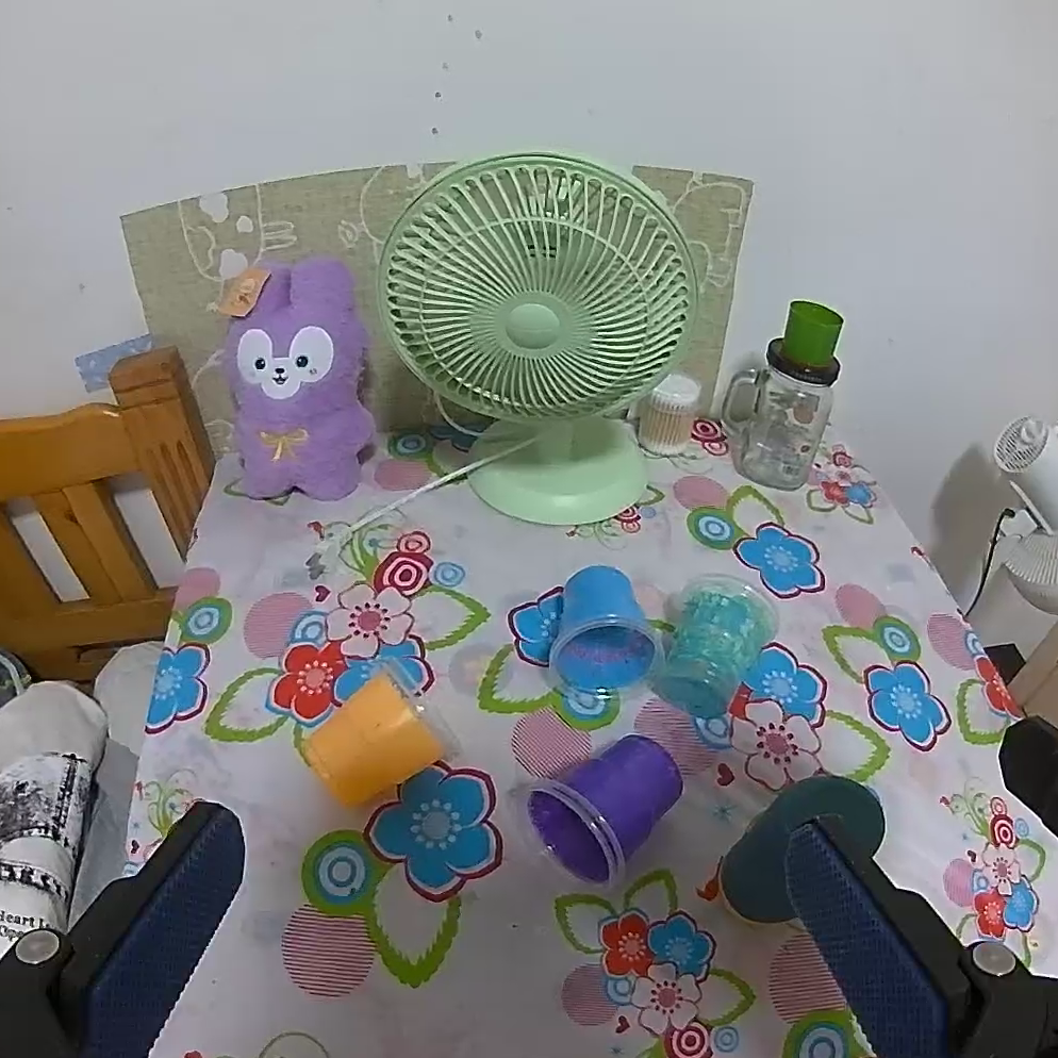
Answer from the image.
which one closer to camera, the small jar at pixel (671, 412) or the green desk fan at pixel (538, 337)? the green desk fan
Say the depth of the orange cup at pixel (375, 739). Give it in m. 0.376 m
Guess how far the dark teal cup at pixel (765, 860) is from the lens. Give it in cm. 31.2 cm
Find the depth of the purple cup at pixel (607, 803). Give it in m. 0.339 m
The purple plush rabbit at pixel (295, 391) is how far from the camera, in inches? 20.7 in
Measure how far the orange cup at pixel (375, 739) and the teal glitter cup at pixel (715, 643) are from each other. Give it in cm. 22.8 cm
